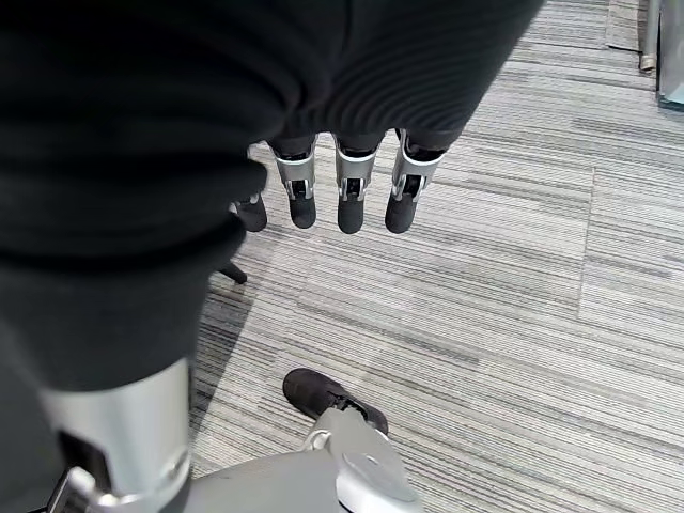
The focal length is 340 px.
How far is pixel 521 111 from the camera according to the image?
68.5cm

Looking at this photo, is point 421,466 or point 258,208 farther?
point 421,466

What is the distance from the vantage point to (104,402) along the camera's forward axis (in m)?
0.063

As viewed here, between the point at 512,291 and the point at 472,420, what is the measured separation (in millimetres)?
225

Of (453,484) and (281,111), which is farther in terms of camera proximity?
(453,484)

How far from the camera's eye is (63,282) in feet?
0.167

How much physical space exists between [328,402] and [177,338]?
0.519 metres

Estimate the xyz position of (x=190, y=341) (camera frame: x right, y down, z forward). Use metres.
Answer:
(-0.029, 0.015, 0.074)

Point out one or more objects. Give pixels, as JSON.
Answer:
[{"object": "grey striped floor", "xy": [512, 267]}]

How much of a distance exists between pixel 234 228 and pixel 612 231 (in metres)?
0.722

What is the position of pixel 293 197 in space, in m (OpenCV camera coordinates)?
(-0.017, -0.041, 0.181)

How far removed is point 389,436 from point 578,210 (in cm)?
51.5

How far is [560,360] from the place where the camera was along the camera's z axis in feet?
1.736

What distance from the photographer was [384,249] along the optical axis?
646mm

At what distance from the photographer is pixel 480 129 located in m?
0.690

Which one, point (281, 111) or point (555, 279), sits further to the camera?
point (555, 279)

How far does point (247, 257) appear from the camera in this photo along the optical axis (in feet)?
2.297

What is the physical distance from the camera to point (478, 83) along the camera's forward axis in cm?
7.6
